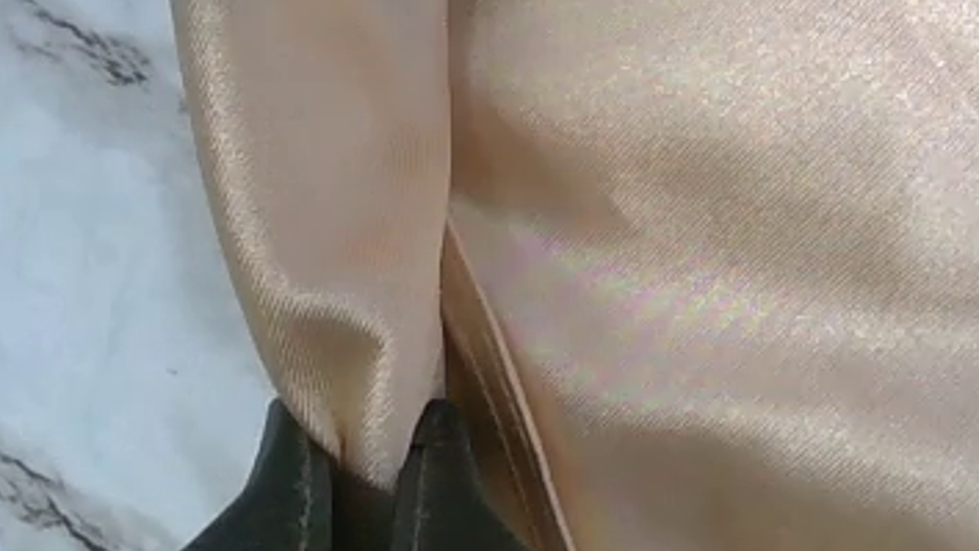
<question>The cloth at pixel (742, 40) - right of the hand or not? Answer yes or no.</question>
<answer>Yes.</answer>
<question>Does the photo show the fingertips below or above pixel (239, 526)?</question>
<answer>Above.</answer>
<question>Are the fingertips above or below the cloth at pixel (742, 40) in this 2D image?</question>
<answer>Below.</answer>
